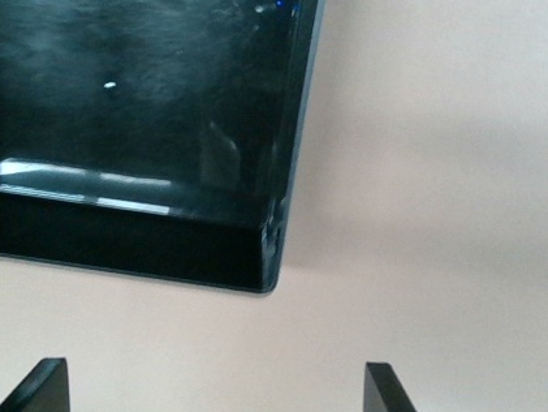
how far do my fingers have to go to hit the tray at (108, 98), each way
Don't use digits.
left eleven centimetres, up eleven centimetres, forward twenty-nine centimetres
